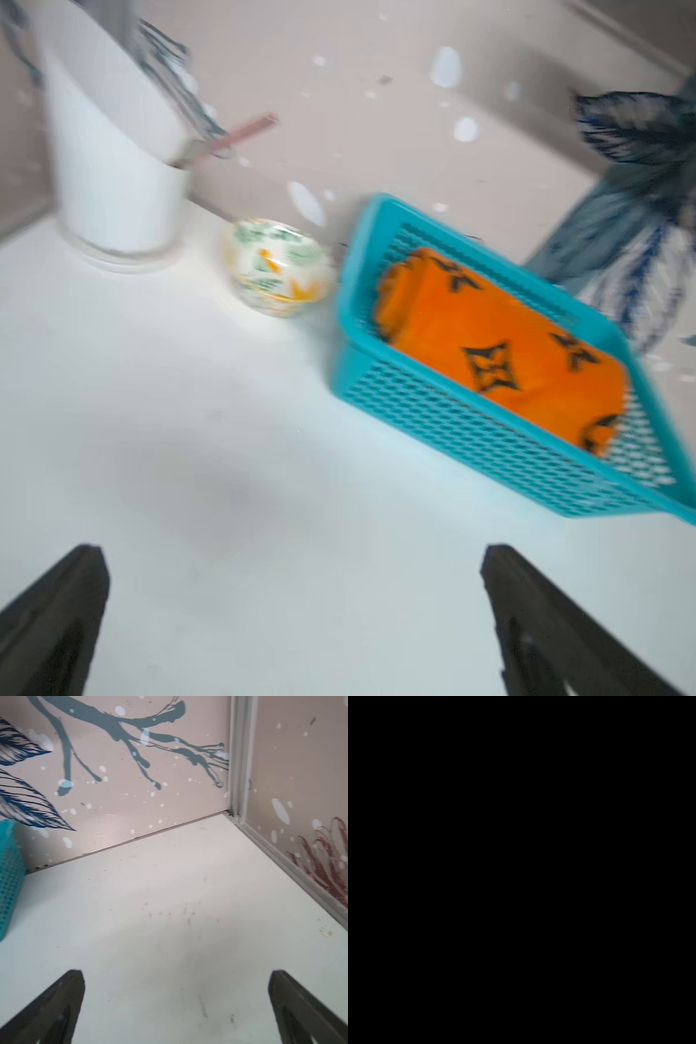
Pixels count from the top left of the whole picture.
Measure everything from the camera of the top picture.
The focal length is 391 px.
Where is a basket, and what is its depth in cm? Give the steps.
Position in the image: (471, 445)
Edges: (340, 283), (693, 471)
Apparent span = sqrt((693 - 340)^2 + (471 - 283)^2) = 400 px
Real span ≈ 34.8 cm
Depth = focal length * real span / apparent span = 391 * 34.8 / 400 = 34.0 cm
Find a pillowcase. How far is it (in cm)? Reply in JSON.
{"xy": [501, 344], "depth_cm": 40.2}
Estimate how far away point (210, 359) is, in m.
0.358
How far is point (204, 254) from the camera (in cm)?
44.6
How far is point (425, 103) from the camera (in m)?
0.421
